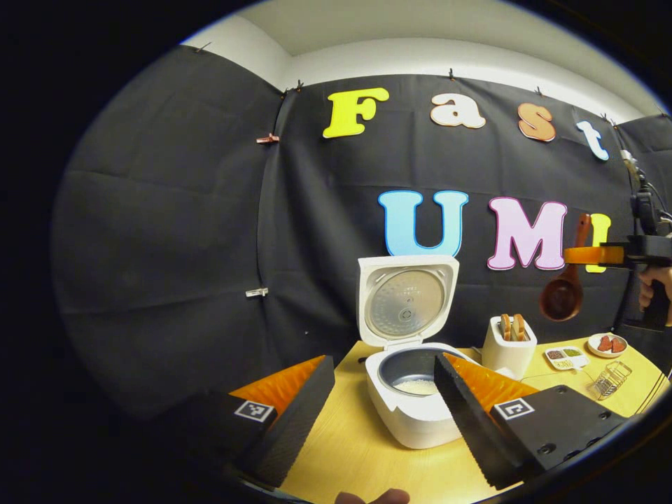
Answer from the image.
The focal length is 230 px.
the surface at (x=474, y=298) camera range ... 68.7 cm
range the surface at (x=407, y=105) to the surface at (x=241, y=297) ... 113.5 cm
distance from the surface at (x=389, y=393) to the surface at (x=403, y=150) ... 87.7 cm
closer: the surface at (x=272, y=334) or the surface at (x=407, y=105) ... The surface at (x=407, y=105)
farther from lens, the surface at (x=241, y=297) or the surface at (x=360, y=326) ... The surface at (x=241, y=297)
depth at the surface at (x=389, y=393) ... 33.5 cm
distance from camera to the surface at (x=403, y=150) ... 75.7 cm
